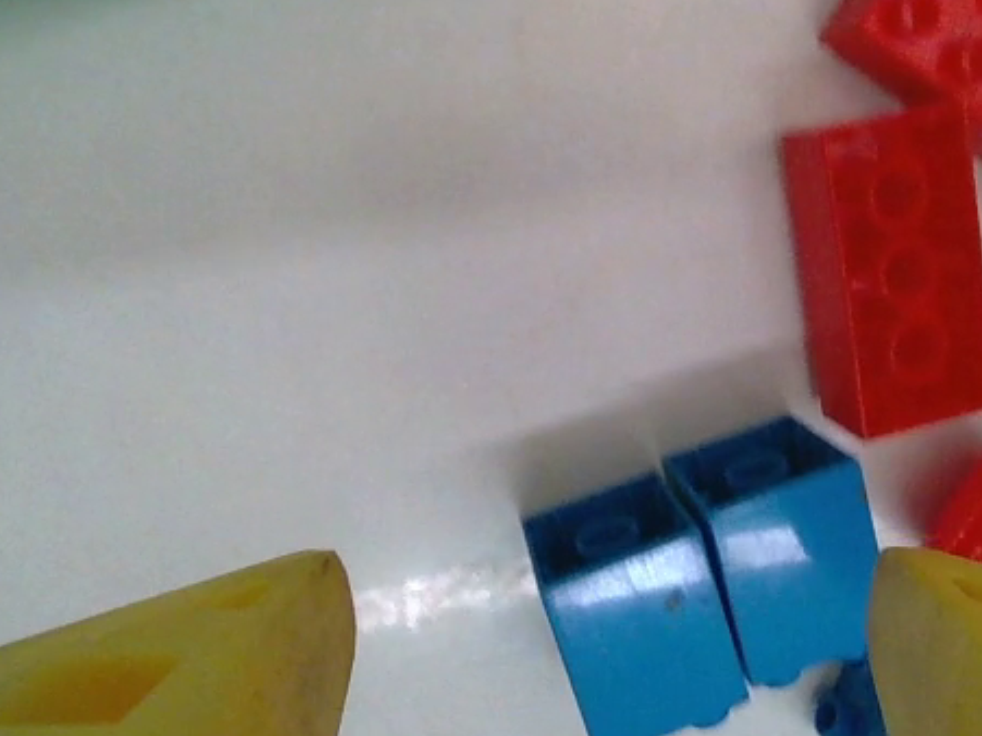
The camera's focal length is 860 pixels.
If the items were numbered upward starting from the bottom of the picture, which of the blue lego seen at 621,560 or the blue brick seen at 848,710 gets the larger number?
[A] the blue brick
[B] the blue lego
[B] the blue lego
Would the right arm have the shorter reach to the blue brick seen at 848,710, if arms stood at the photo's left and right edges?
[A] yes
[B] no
[A] yes
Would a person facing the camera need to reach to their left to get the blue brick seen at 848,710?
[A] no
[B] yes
[B] yes
